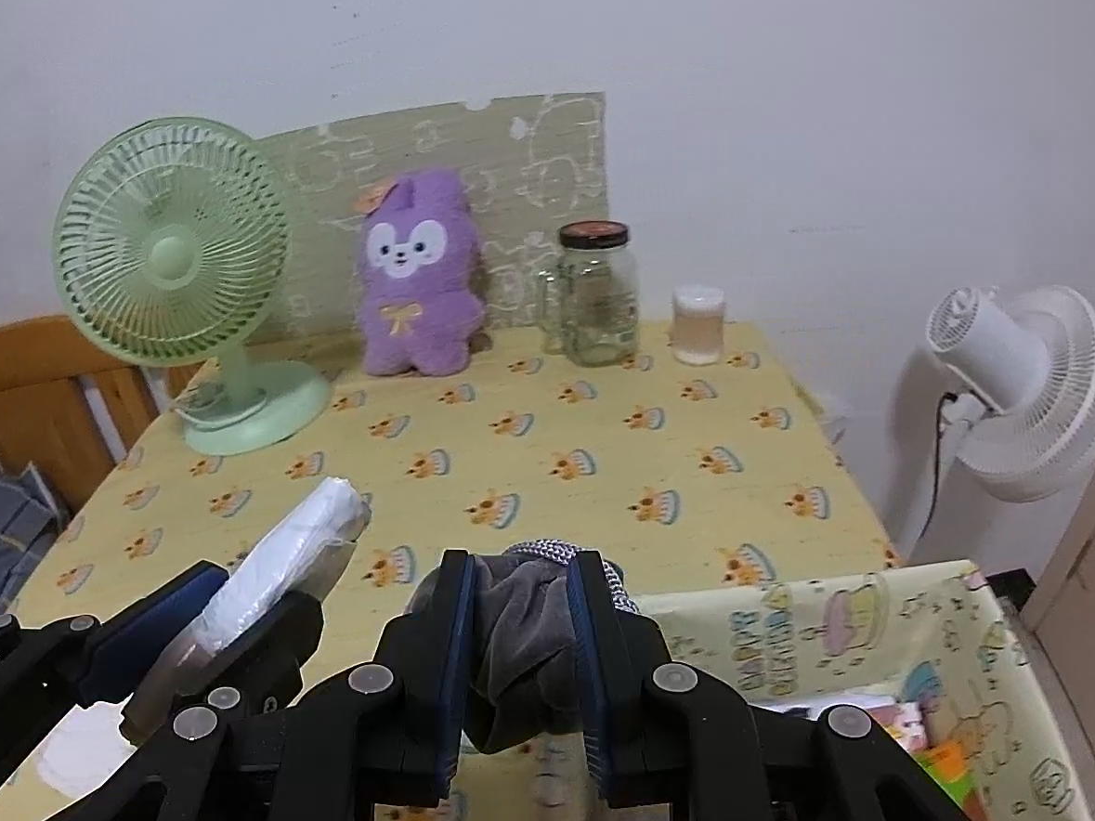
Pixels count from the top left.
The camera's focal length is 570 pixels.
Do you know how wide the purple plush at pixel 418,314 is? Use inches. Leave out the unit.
4.6
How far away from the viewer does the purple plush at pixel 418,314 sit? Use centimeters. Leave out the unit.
56.8
